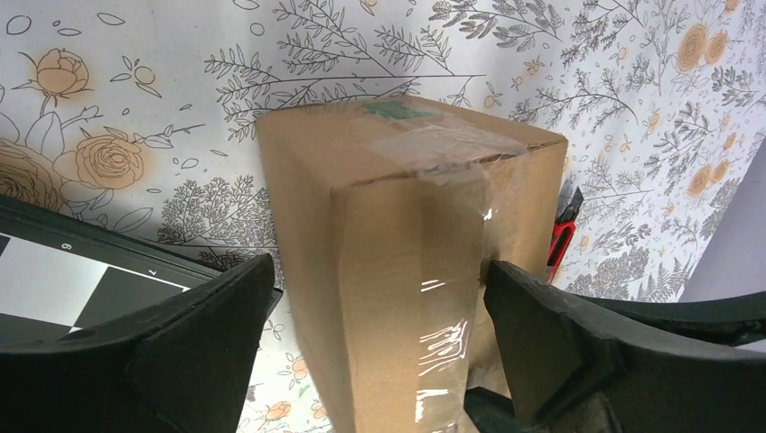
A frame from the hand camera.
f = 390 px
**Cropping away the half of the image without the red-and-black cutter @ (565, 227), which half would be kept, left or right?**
Right

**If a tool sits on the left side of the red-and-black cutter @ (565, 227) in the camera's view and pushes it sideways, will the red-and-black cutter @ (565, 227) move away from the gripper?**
Yes

